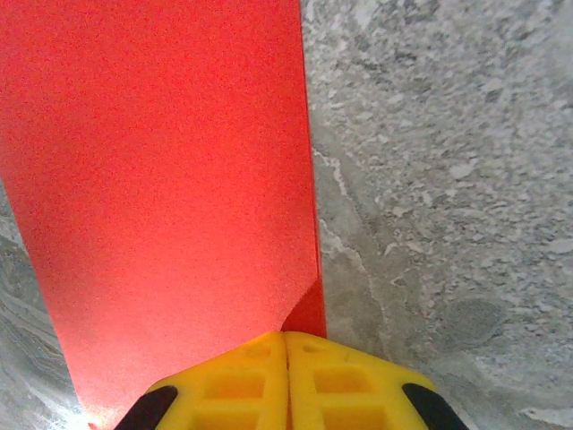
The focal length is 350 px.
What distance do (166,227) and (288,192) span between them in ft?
0.12

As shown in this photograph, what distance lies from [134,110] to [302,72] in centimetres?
4.4

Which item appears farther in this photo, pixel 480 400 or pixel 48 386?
pixel 48 386

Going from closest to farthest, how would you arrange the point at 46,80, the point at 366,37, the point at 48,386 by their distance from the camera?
1. the point at 366,37
2. the point at 46,80
3. the point at 48,386

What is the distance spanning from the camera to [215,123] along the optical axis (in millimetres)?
79

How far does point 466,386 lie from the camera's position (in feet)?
0.26

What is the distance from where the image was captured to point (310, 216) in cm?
7.8

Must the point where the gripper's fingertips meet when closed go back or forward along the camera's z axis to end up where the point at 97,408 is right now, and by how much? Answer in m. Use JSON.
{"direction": "forward", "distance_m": 0.042}

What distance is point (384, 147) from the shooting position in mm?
68

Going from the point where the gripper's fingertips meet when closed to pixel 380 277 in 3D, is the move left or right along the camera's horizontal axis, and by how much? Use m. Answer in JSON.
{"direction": "right", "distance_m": 0.019}

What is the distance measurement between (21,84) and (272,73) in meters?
0.07

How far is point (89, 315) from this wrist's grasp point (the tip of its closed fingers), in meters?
0.07

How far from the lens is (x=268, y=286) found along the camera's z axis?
0.09 metres

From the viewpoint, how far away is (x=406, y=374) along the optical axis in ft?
0.22

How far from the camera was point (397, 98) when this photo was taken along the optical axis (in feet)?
0.21

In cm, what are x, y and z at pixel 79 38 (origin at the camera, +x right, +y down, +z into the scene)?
(-5.1, -4.3, 8.4)

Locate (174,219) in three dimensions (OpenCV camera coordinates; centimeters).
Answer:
(-3.0, 0.1, 9.2)

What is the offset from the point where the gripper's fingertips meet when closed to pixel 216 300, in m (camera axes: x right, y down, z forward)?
(-0.021, -0.012, 0.002)

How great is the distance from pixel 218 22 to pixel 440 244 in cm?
6.4

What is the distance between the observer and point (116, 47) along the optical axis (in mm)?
81

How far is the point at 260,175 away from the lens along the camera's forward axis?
0.08 m

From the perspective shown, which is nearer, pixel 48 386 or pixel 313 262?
pixel 313 262

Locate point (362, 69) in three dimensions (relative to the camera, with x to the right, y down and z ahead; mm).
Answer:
(14, -27, 65)

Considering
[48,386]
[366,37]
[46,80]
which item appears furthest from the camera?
[48,386]

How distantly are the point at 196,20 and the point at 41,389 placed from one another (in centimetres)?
16.0

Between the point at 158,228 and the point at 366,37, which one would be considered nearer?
the point at 366,37

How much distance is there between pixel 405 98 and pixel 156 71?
5.5 cm
